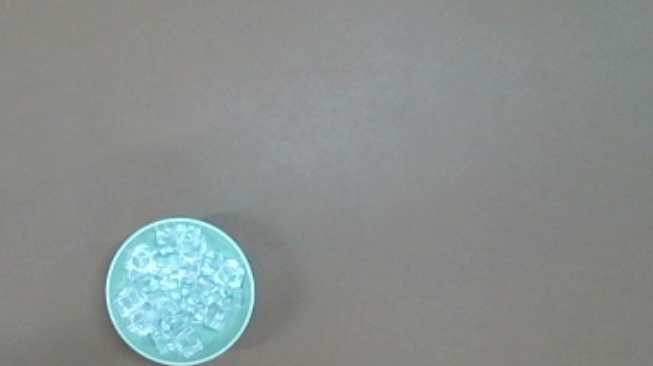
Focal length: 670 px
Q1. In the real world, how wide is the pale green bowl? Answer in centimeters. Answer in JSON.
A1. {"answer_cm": 13.6}

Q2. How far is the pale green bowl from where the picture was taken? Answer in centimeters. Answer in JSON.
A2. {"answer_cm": 60.9}

